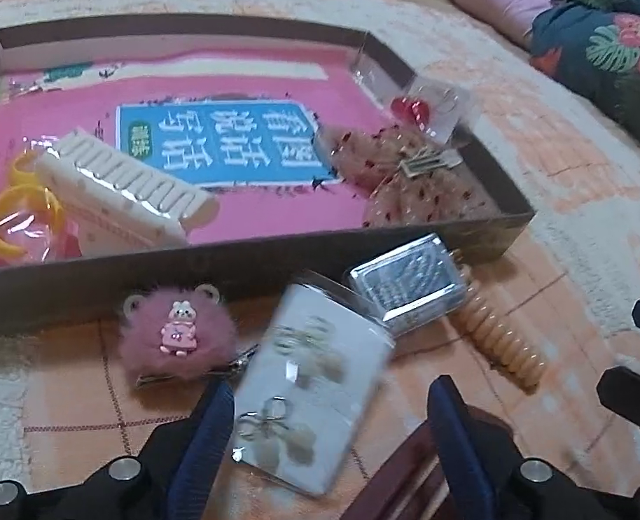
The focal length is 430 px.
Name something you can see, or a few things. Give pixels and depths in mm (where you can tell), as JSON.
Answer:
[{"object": "pink fuzzy clip", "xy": [175, 334], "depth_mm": 124}, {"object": "white earring card", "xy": [311, 390], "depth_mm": 137}, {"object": "brown tray", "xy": [63, 289], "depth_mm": 126}, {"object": "dotted bow", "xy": [413, 180], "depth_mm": 222}, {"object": "peach spiral tie", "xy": [504, 345]}, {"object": "cream comb clip", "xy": [126, 187], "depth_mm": 146}]

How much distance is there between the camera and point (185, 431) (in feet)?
0.287

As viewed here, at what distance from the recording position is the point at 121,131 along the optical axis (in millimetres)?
217

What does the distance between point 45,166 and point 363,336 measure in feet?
0.450

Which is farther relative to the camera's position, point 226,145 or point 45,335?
point 226,145

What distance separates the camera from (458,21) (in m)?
0.676

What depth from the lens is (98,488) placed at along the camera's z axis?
6.5 cm

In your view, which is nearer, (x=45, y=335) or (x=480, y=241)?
(x=45, y=335)

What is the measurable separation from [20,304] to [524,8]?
0.904 m

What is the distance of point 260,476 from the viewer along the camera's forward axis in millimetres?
125

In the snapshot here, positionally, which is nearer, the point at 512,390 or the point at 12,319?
the point at 12,319

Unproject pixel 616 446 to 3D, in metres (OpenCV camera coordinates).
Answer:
(0.148, 0.091, 0.162)

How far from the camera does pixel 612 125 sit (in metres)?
0.561

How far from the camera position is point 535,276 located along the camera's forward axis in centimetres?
23.4

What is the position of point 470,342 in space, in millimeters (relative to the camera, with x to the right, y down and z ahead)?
(70, 38, 190)

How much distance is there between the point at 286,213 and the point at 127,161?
0.277 ft

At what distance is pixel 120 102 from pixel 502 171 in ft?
0.778

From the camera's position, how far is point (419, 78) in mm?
286
